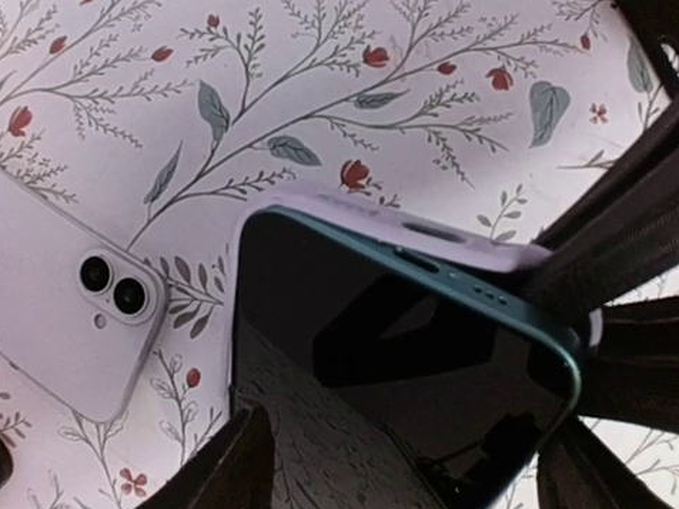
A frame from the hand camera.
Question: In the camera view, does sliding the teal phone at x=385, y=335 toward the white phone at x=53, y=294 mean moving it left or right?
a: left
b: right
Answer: a: left

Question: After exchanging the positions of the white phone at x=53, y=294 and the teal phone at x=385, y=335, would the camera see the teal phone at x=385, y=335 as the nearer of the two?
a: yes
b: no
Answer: b: no

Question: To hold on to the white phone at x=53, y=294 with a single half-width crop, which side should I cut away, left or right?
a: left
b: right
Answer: b: right

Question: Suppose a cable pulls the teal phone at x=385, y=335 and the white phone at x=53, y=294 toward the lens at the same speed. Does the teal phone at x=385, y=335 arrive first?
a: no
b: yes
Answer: b: yes

